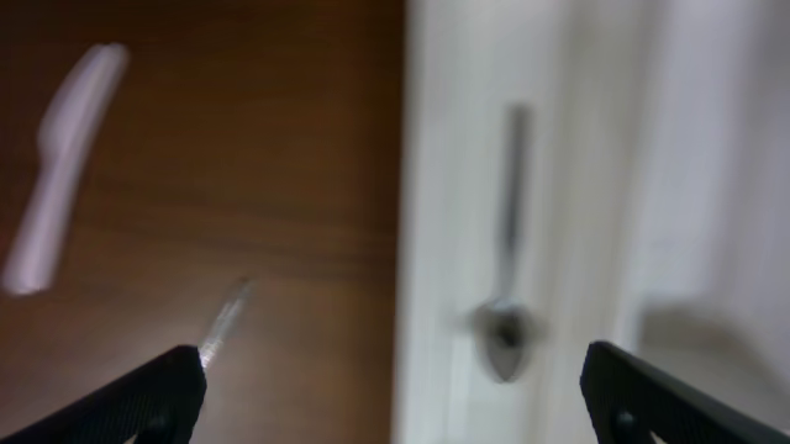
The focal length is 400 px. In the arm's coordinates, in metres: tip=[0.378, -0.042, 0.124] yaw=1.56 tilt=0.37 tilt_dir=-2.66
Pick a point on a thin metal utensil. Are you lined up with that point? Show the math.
Thin metal utensil: at (503, 322)
Going straight down, the gripper lands at: (437, 252)
Error right in the image: about 0.038 m
Error up in the image: about -0.039 m
Image right, in the arm's axes = (cos(yaw), sin(yaw)) = (cos(1.56), sin(1.56)) = (0.011, 1.000)
Image up, in the arm's axes = (-sin(yaw), cos(yaw)) = (-1.000, 0.011)
Move = error right * image right + error up * image up = 0.038 * (0.011, 1.000) + (-0.039) * (-1.000, 0.011) = (0.039, 0.038) m
Target = tip + move = (0.378, -0.042) + (0.039, 0.038) = (0.417, -0.004) m
Length of the move = sqrt(0.039^2 + 0.038^2) = 0.054 m
Lined up (within 0.02 m)? 0.054 >= 0.02, so no
